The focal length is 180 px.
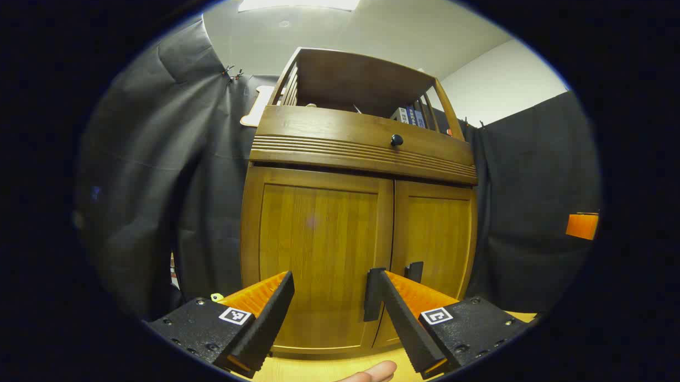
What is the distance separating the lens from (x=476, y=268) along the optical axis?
24.61 inches

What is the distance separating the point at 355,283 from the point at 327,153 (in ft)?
0.848

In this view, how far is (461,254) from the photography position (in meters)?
0.322

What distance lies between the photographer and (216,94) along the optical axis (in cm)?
54.1

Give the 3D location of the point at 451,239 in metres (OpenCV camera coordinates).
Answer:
(0.248, 0.121, 0.323)

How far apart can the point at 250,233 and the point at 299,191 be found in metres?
0.110

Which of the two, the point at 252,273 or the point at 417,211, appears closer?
the point at 252,273

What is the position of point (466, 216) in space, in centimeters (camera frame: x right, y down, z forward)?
(30.4, 6.7, 34.3)

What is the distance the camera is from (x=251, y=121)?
639mm

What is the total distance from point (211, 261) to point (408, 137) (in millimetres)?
782

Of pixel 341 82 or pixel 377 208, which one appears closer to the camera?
pixel 377 208

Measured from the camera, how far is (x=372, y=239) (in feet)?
0.945

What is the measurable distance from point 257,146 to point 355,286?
32.1cm

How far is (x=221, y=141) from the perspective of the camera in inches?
23.08

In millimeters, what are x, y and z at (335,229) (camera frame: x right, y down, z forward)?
(-7, 70, 278)

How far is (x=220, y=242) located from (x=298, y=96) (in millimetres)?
765

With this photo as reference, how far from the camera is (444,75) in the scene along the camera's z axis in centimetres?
158.5

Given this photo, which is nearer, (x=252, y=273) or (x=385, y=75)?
(x=252, y=273)

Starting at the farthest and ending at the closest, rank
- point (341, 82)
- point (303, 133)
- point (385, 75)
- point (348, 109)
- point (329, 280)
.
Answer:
point (348, 109), point (341, 82), point (385, 75), point (303, 133), point (329, 280)

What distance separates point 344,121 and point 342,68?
1.386 ft

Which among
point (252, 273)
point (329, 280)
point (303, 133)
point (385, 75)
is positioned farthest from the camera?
point (385, 75)

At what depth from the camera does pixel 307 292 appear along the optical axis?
0.807ft

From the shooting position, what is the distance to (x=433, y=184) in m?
0.343
